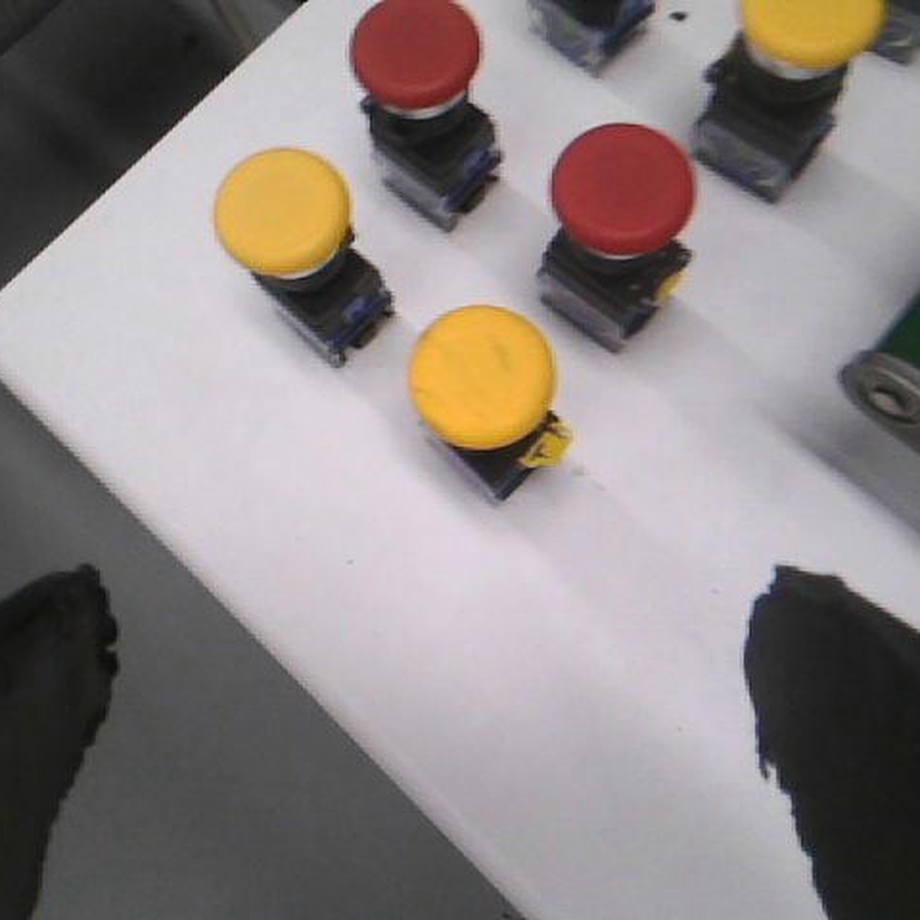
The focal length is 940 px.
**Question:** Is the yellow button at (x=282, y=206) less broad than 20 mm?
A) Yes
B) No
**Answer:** B

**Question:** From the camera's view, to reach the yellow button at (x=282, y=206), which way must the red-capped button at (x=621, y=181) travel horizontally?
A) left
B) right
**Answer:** A

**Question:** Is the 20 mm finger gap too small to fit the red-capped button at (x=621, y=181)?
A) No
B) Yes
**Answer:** B

